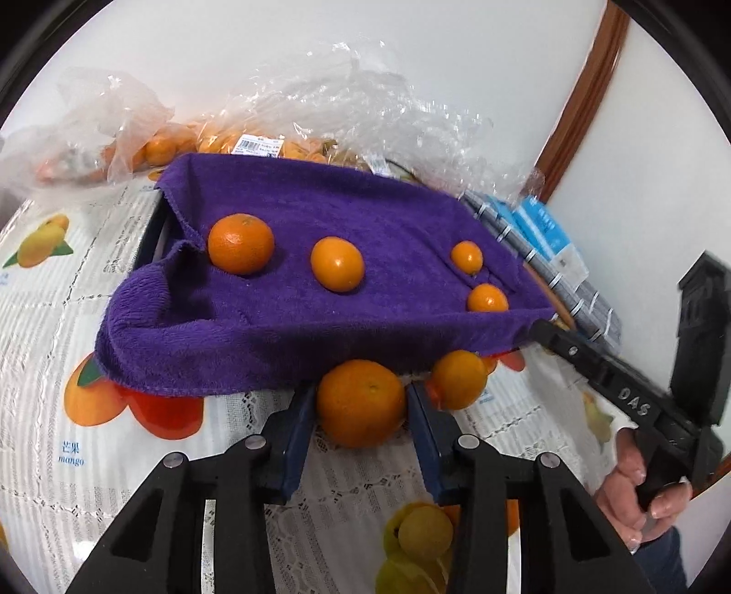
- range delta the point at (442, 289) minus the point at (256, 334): 12.7 centimetres
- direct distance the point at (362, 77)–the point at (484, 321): 40.2 centimetres
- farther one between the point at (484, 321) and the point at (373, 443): The point at (484, 321)
